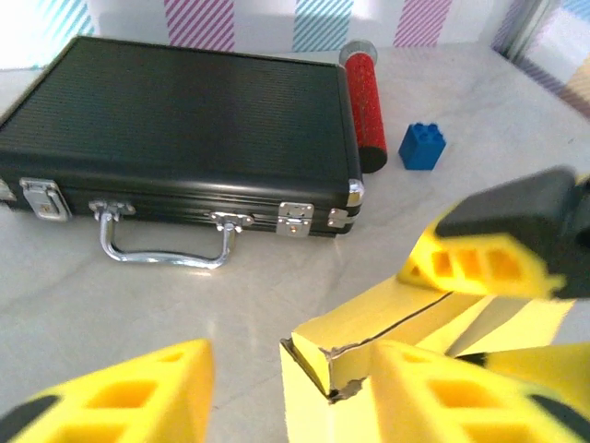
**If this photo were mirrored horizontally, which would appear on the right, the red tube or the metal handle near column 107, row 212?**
the metal handle

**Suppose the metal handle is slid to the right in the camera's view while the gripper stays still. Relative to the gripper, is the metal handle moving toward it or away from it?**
toward it

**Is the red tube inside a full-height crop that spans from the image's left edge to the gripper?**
no

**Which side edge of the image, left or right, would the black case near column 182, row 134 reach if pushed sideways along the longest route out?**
right

